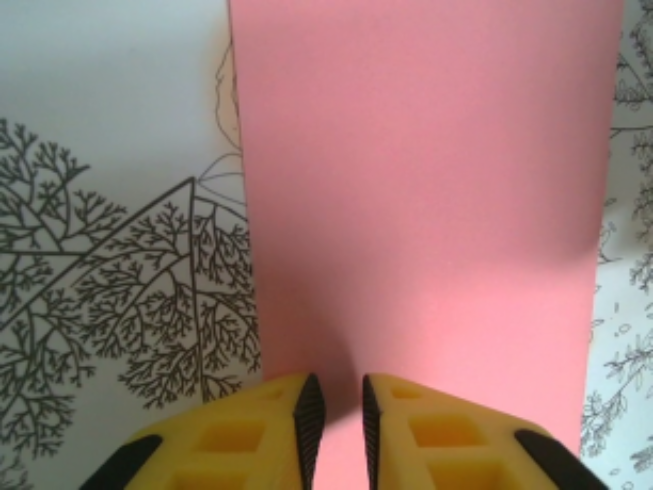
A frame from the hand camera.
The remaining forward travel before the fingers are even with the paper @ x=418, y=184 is 1.9 cm.
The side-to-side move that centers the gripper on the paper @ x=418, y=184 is 1.9 cm right.
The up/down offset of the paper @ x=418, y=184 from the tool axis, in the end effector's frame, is 4.5 cm up.
